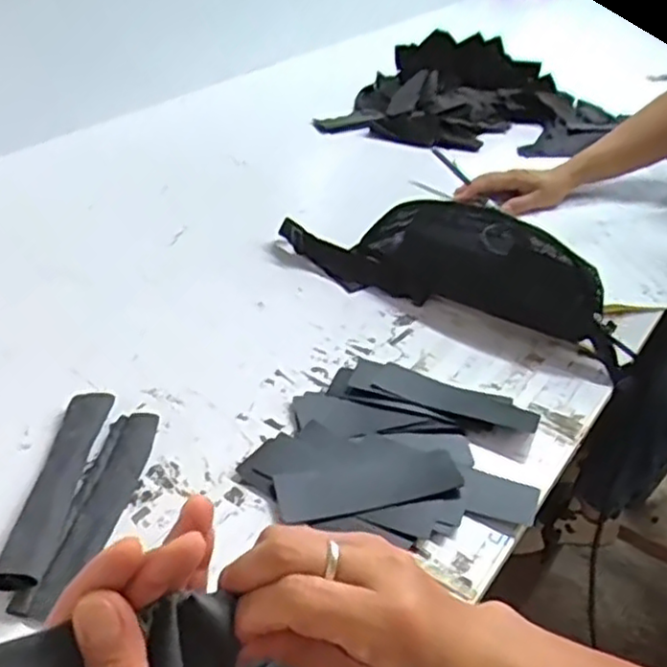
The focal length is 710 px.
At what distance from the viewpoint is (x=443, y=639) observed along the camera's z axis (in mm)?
287

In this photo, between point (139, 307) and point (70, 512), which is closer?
point (70, 512)

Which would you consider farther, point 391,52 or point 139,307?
point 391,52

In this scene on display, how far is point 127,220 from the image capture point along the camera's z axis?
2.812 ft

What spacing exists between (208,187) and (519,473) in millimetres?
557

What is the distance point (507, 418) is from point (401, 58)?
0.879 m

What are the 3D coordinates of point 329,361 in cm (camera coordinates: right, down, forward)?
(-0.4, 2.8, 69.7)

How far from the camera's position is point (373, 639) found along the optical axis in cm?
27.0

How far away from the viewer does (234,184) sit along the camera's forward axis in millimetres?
978

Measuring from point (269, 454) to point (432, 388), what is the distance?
0.553 ft

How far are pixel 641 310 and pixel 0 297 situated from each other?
69.7cm

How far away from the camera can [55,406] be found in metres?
0.627

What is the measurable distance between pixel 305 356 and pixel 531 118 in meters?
0.735

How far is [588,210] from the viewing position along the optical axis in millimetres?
951

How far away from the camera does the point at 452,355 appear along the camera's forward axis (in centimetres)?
72.5

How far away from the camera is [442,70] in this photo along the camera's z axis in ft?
3.853

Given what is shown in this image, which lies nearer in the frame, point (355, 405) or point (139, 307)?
point (355, 405)

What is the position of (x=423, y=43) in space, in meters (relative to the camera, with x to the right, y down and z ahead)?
(0.161, -0.521, 1.269)

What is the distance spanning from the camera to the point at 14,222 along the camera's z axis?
0.857 m

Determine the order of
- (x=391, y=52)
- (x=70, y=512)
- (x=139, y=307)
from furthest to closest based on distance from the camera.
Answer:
1. (x=391, y=52)
2. (x=139, y=307)
3. (x=70, y=512)

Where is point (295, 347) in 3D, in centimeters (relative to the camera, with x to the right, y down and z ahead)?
(-3.8, 1.4, 71.4)

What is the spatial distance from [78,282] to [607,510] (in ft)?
3.032

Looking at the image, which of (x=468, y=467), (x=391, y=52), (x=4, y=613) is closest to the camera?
(x=4, y=613)
